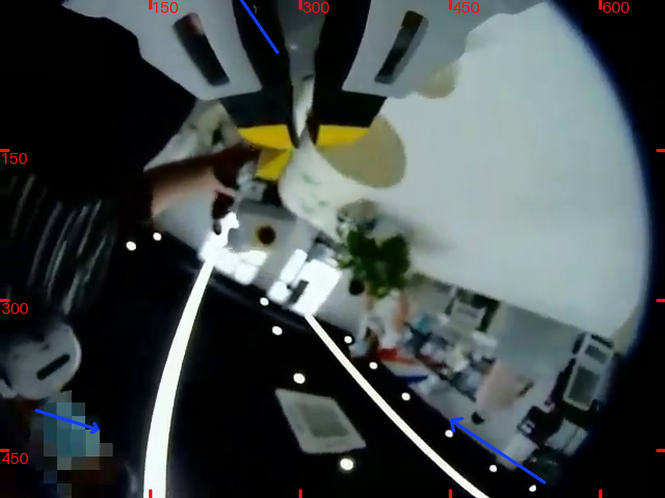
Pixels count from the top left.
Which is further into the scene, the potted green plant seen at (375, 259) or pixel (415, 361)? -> pixel (415, 361)
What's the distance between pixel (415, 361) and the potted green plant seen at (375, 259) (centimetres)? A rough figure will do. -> approx. 539 centimeters
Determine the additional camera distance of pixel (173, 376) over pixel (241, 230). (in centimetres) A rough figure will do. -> approx. 115 centimeters
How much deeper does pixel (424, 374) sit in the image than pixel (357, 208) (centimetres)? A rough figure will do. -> approx. 328 centimeters
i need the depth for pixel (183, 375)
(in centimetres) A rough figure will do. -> approx. 215 centimeters
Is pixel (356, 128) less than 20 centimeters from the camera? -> yes
